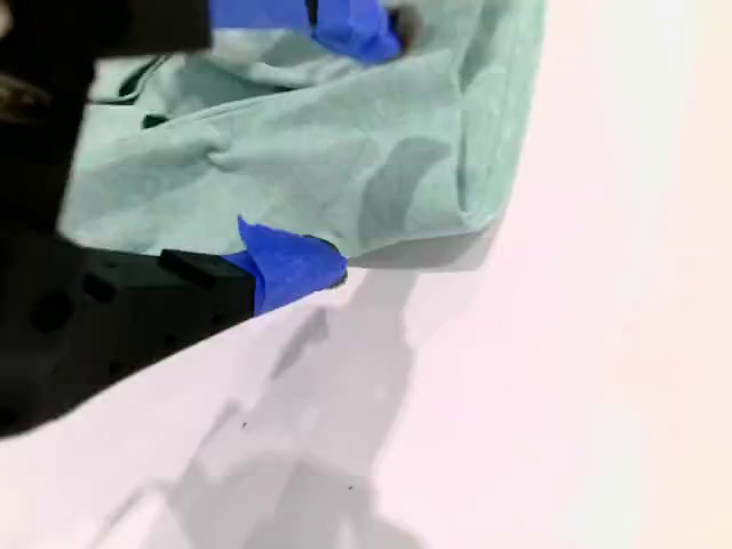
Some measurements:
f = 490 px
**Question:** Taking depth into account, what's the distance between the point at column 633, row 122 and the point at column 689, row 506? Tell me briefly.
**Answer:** roughly 121 mm

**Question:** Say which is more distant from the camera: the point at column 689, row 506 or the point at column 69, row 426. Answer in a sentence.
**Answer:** The point at column 69, row 426 is the farther one.

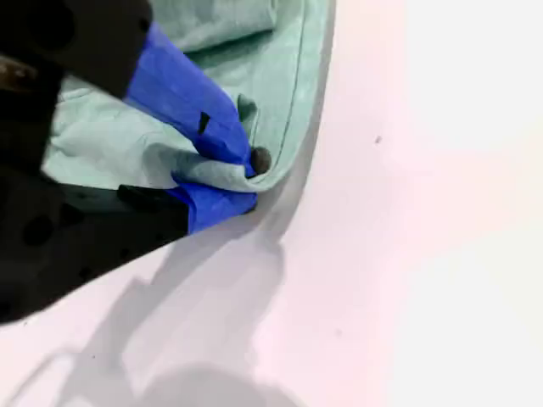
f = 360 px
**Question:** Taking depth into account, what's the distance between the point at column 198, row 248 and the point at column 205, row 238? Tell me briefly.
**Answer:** roughly 5 mm

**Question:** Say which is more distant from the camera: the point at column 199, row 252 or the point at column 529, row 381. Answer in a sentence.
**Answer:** The point at column 199, row 252 is the farther one.

